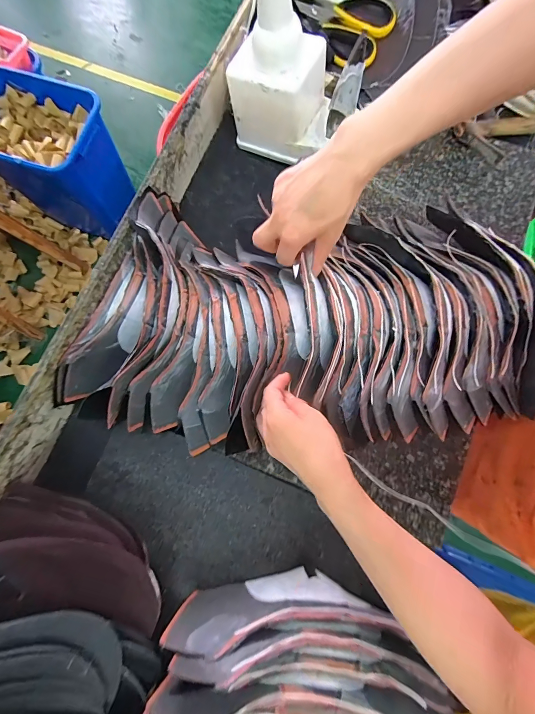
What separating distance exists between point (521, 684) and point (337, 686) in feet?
0.64

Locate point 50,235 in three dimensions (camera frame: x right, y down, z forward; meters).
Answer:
(-0.933, -0.517, 1.322)

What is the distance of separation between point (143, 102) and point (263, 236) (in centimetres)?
161.4

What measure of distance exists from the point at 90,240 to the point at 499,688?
1588 millimetres

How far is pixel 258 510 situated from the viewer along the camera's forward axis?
1.418 ft

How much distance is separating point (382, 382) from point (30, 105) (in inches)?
54.95

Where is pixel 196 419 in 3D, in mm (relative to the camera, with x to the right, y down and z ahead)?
(-99, 86, 431)

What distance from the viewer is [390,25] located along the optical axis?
509 millimetres

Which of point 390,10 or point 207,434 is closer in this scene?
point 207,434

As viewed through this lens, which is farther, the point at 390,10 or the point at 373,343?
the point at 390,10

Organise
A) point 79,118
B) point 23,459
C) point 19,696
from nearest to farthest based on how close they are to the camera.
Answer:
point 19,696, point 23,459, point 79,118

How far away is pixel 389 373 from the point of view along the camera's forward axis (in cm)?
41.2

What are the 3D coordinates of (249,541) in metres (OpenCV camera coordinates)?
(-0.025, 0.246, 0.422)

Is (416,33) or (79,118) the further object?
(79,118)

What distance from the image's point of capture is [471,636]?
24.6 cm

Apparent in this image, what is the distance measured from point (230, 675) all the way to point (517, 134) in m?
0.88

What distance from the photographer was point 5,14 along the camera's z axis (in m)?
1.71

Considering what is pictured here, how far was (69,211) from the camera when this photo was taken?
1214 mm

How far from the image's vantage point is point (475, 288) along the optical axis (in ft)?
1.40

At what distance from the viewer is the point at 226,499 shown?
1.417 ft

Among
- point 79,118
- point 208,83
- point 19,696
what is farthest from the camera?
point 79,118

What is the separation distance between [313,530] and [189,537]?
0.544ft

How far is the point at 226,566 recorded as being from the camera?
415 millimetres
